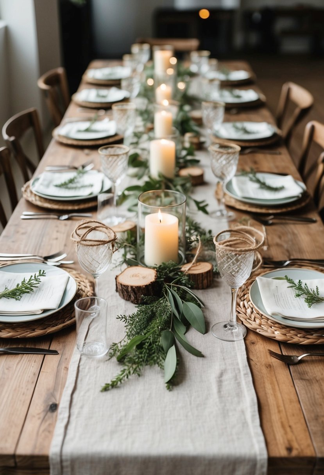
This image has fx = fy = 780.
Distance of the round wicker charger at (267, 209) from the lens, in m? Approximately 2.45 meters.
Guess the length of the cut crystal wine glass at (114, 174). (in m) Approximately 0.24 meters.
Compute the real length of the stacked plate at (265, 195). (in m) Approximately 0.26 meters.
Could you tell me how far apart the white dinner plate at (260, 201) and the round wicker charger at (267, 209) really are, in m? Approximately 0.03 meters.
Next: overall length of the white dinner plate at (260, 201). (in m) Approximately 0.24 meters.
